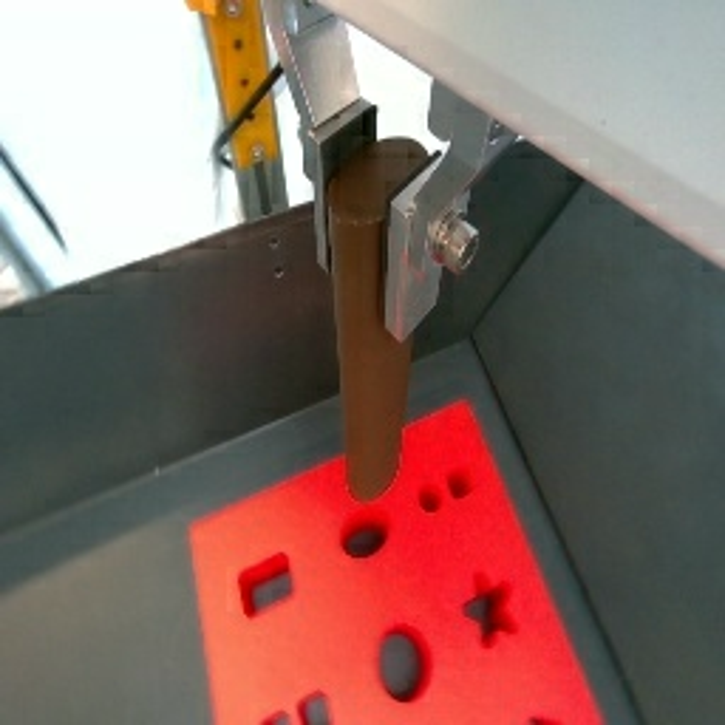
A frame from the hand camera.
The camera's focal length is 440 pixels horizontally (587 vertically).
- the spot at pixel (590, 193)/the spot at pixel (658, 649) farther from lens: spot at pixel (590, 193)
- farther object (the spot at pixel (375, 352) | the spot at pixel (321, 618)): spot at pixel (321, 618)
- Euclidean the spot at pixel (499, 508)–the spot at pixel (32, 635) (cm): 36
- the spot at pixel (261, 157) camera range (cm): 33
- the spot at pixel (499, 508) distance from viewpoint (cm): 33
